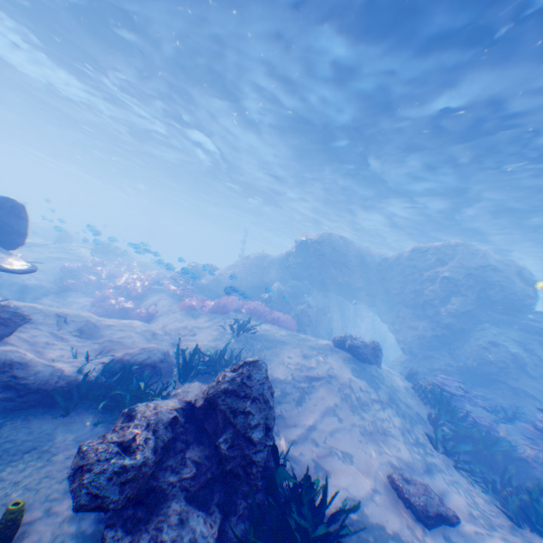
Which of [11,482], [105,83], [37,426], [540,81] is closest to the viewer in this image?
[11,482]

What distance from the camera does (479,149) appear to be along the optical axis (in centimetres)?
1257

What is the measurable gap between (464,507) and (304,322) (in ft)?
34.5

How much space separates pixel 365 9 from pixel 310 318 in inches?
538

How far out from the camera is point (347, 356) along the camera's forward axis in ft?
35.2

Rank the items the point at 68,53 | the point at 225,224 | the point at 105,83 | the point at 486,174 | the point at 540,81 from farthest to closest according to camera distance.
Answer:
the point at 225,224 > the point at 105,83 > the point at 68,53 > the point at 486,174 > the point at 540,81

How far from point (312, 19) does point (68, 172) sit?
191 ft

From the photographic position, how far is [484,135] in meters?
11.8

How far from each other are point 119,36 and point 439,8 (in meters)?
13.7

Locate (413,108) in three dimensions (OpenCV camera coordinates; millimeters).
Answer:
(5943, -6839, 11597)

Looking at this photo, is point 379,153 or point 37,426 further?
point 379,153

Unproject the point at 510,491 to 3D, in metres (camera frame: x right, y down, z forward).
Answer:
(5.66, 5.20, 6.49)

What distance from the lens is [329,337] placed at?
19293 millimetres

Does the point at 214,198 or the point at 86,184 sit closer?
the point at 214,198

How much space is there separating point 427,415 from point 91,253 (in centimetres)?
2577

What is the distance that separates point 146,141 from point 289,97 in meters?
16.6

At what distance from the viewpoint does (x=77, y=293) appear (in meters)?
16.9

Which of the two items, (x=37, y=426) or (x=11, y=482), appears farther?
(x=37, y=426)

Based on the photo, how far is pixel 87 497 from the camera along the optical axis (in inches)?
107

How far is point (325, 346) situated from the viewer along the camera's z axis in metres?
11.1

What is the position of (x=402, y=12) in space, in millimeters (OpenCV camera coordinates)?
(3958, -7810, 8343)

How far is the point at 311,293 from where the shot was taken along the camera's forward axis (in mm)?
19053

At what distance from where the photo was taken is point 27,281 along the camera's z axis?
15547 mm
